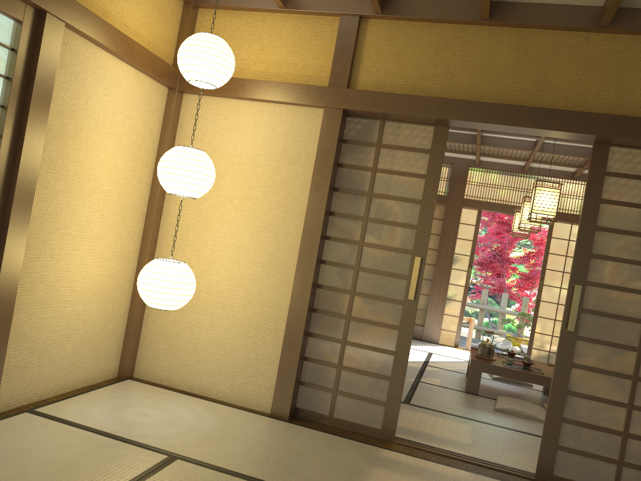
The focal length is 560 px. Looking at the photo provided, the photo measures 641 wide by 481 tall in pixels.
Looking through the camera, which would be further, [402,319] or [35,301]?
[402,319]

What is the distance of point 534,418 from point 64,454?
4.02 m

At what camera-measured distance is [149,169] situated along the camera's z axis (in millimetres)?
4173

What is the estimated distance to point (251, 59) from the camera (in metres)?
4.17

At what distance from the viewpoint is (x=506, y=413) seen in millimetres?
5158

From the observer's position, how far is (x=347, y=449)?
11.6 ft

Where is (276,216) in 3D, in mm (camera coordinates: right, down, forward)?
(-322, -176, 4053)

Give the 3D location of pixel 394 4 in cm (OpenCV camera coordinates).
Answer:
(51, -163, 383)

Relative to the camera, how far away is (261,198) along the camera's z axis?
13.4 ft

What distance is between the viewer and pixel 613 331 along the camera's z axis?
140 inches

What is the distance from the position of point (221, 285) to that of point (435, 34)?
2348 millimetres

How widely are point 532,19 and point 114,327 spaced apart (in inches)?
141

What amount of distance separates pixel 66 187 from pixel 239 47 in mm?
1689

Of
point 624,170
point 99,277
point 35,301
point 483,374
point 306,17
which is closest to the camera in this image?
point 35,301

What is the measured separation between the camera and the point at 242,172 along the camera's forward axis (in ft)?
13.6

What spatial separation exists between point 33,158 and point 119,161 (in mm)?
817

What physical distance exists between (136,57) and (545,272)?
7.05m

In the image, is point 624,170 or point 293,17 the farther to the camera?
point 293,17

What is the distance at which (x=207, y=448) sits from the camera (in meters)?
3.15

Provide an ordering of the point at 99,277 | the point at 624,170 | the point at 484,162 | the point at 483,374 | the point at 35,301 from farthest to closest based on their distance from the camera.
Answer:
the point at 484,162 → the point at 483,374 → the point at 99,277 → the point at 624,170 → the point at 35,301

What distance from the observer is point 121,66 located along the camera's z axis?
3.67 metres

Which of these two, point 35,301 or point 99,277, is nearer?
point 35,301

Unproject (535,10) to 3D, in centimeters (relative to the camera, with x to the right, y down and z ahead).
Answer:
(139, -148, 358)
